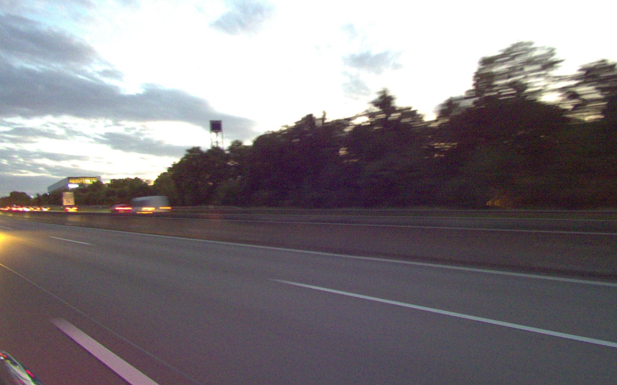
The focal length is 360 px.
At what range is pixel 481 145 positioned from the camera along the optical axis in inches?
1493

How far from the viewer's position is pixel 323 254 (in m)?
11.0

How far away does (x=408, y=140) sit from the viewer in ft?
145

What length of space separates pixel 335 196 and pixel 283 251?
32914 mm

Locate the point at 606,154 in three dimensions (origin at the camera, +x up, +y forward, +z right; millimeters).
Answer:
(2803, 27085, 22632)

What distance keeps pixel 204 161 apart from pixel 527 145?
5051 cm

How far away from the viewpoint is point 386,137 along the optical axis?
40.9 metres

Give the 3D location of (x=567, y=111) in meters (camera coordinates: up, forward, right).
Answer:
(7.01, 31.62, 22.86)

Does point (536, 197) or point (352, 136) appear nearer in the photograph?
point (536, 197)

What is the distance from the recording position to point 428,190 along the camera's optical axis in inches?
1432

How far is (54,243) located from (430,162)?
3447 centimetres

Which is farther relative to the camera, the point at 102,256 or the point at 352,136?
the point at 352,136

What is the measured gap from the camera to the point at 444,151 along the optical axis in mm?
41292

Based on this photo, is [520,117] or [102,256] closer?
[102,256]

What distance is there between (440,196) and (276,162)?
2670 centimetres

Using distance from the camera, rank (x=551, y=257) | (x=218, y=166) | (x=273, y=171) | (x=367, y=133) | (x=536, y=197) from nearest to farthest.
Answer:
(x=551, y=257) < (x=536, y=197) < (x=367, y=133) < (x=273, y=171) < (x=218, y=166)

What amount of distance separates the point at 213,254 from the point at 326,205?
33.8 metres

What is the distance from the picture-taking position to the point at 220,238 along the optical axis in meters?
15.7

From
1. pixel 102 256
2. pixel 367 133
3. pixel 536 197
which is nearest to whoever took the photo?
pixel 102 256

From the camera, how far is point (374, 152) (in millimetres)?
40630

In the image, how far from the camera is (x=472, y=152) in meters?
37.0

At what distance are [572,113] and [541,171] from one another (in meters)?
5.61

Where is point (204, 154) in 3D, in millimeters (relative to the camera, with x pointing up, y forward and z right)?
(6572, 65486, -18482)
